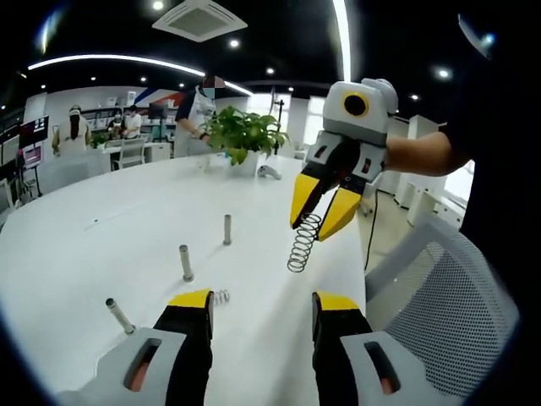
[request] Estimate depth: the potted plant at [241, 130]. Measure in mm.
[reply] 725
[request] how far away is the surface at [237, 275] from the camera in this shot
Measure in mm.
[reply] 256
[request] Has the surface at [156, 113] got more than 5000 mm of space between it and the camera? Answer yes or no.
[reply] No
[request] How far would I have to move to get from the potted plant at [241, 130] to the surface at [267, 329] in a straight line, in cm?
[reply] 74.3
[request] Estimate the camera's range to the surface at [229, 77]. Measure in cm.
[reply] 407.3
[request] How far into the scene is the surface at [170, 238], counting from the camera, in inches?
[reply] 12.3
